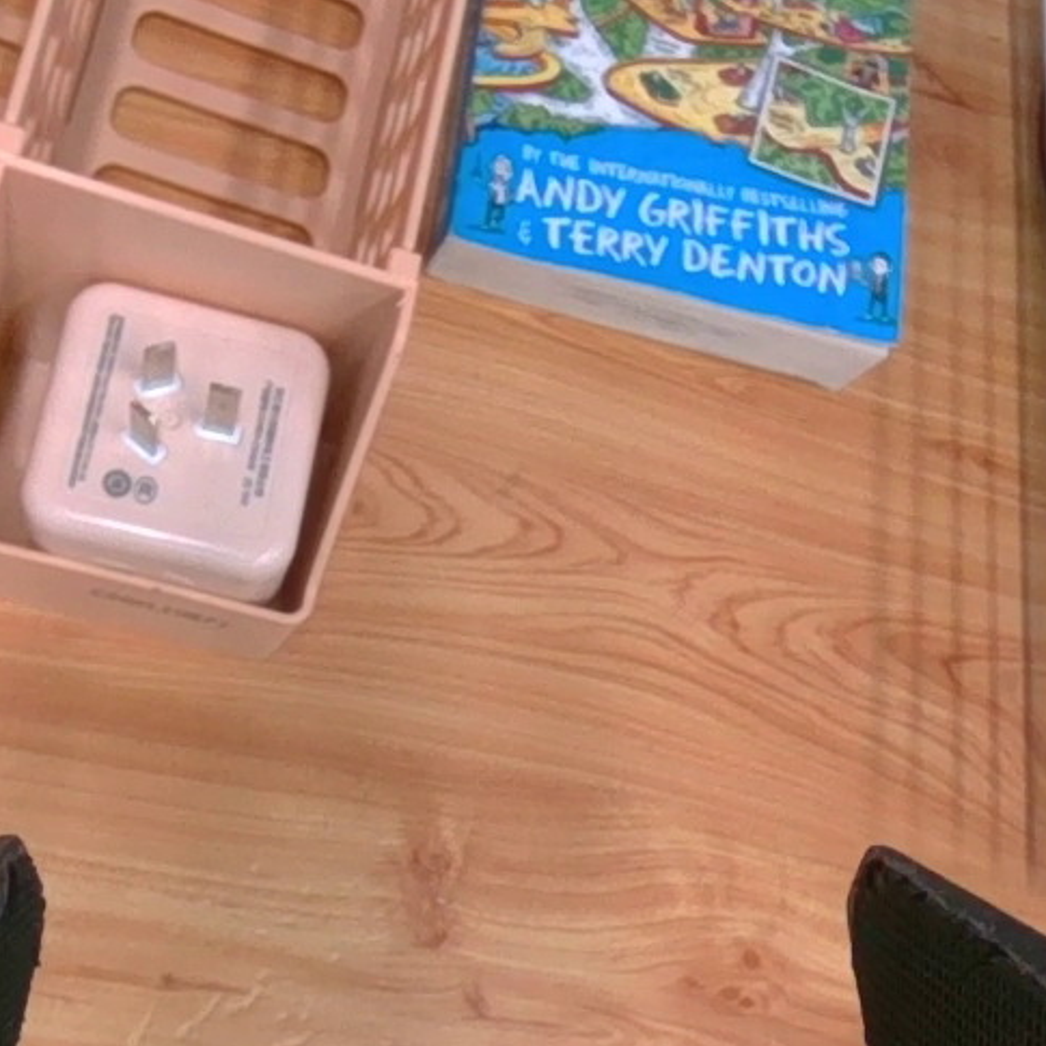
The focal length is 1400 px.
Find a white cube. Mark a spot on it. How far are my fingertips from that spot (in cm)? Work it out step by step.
Where the fingertips would meet: at (439, 876), depth ~ 14.9 cm
White cube: at (177, 443), depth ~ 29.2 cm
Ahead = object depth - fingertip depth = 29.2 - 14.9 = 14.3 cm
Right of the fingertips ~ -5.5 cm
Down from the fingertips ~ -7.2 cm
Distance = sqrt(ahead**2 + right**2 + down**2) = sqrt(14.3**2 + (-5.5)**2 + (-7.2)**2) = 16.9 cm
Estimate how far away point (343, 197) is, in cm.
37.4
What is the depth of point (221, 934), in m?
0.338
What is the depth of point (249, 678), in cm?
35.2
